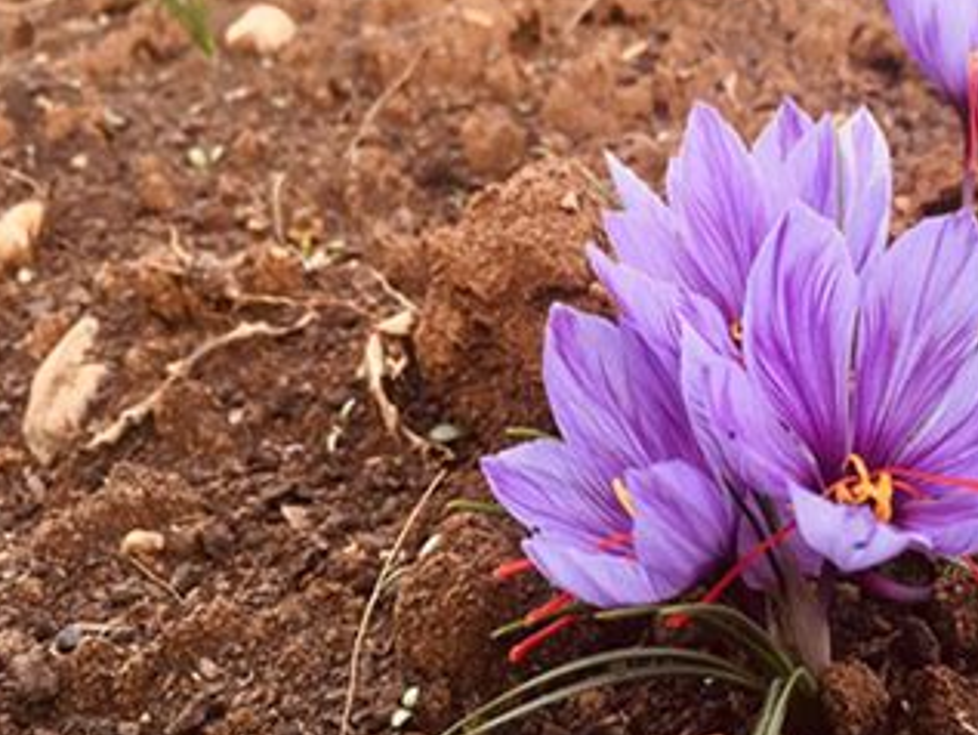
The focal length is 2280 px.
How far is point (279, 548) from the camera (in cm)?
54.5
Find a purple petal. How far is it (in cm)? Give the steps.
Position in the image: (803, 331)
Endpoints: (794, 208), (825, 474)
Span in pixels = sqrt((825 - 794)**2 + (474 - 208)**2) = 268 px
Real span ~ 4.4 cm
Distance = focal length * real span / span in pixels = 2280 * 4.4 / 268 = 37.4 cm
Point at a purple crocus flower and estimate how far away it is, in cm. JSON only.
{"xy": [896, 396], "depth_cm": 39.0}
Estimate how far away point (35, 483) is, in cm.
60.1
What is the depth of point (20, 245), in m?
0.734
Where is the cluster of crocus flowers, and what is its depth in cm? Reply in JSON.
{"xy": [788, 393], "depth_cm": 37.9}
